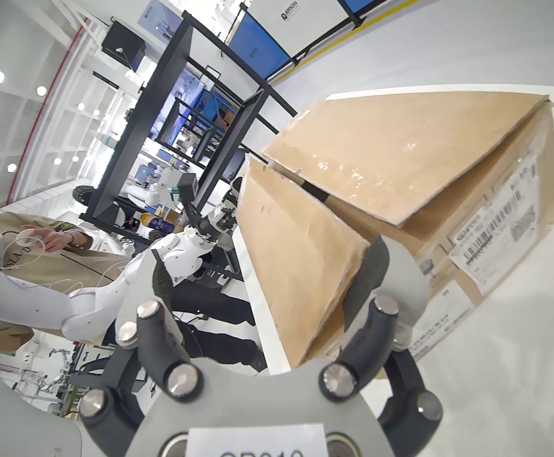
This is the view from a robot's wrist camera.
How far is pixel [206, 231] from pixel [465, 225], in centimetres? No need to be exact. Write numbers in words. Forty-two centimetres.
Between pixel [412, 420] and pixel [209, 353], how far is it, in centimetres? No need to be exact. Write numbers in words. One hundred four centimetres.
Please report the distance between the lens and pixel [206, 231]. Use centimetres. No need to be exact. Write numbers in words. Forty-five centimetres.
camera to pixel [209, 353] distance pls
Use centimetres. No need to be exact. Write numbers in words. Ninety-one centimetres.
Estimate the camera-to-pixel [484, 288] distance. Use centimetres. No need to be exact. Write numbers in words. Eighteen centimetres.
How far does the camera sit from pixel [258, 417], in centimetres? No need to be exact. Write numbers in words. Five centimetres.
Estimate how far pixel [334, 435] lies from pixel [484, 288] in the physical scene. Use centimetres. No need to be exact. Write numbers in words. Twenty-three centimetres.
